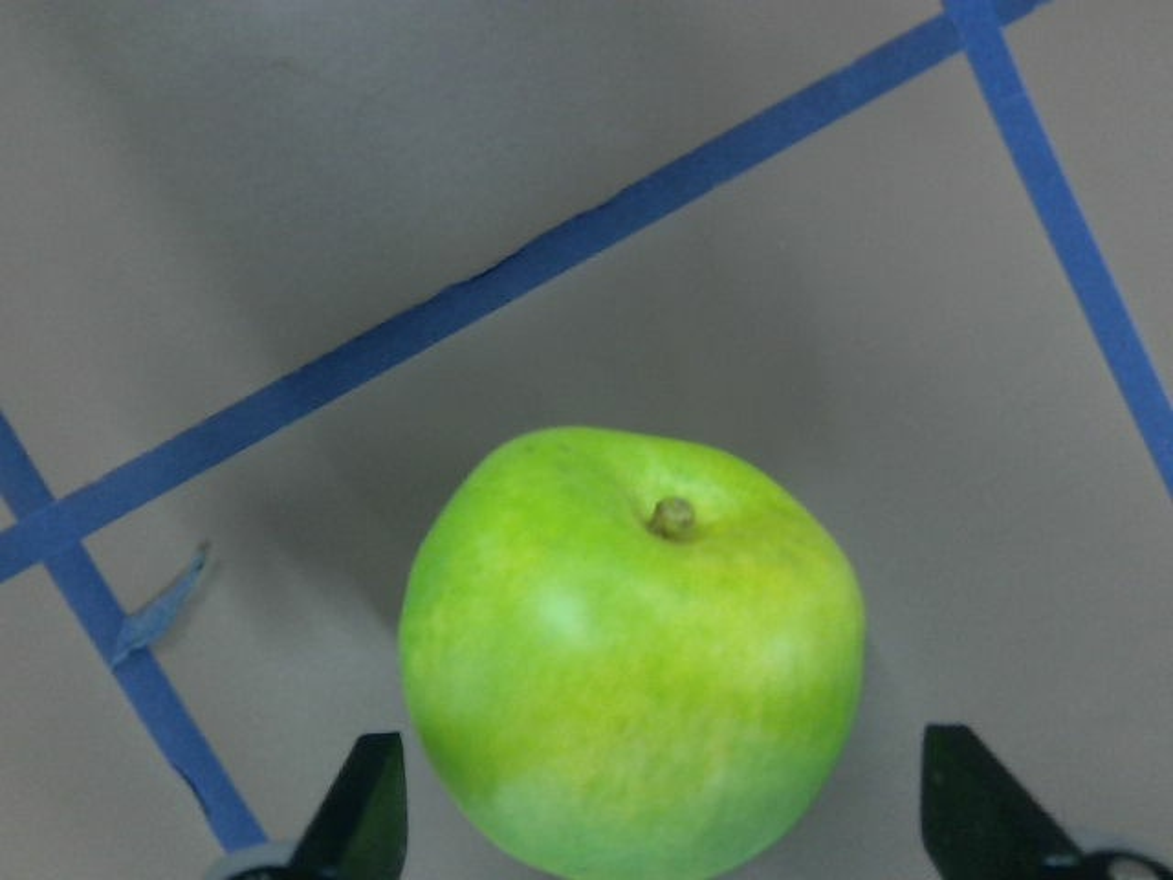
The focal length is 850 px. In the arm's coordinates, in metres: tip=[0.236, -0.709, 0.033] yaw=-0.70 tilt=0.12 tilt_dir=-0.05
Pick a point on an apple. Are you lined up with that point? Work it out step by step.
Apple: at (633, 622)
Spot straight below the gripper: (657, 748)
Offset right in the picture ~ -0.005 m
Offset up in the picture ~ 0.028 m
Picture right, in the arm's axes = (cos(yaw), sin(yaw)) = (cos(-0.70), sin(-0.70)) = (0.765, -0.644)
Picture up, in the arm's axes = (-sin(yaw), cos(yaw)) = (0.644, 0.765)
Move = offset right * picture right + offset up * picture up = -0.005 * (0.765, -0.644) + 0.028 * (0.644, 0.765) = (0.014, 0.025) m
Goal = tip + move = (0.236, -0.709) + (0.014, 0.025) = (0.250, -0.684) m
Length of the move = sqrt(0.014**2 + 0.025**2) = 0.029 m
Lined up (within 0.02 m)? 0.029 >= 0.02, so no
